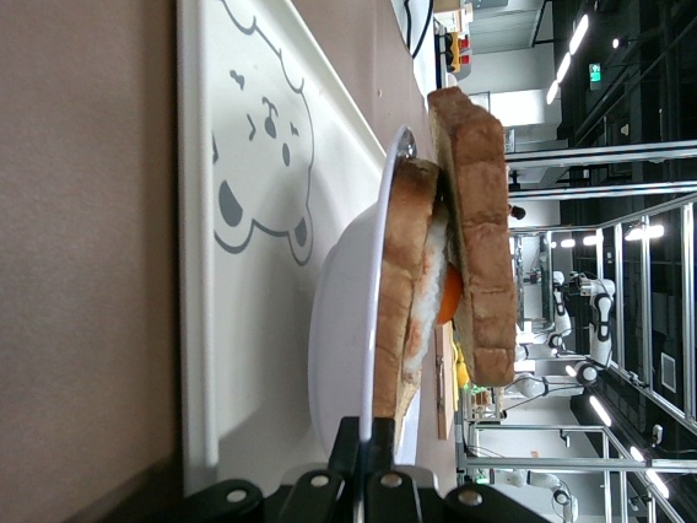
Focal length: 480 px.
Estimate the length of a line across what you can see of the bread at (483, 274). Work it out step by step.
True size ≈ 11.7 cm
Edges: (462, 93), (497, 386)
Size in pixels = sqrt((497 - 462)^2 + (386 - 93)^2) = 295 px
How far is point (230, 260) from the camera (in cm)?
16.9
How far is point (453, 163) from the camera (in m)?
0.17
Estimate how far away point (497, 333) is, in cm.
17.1
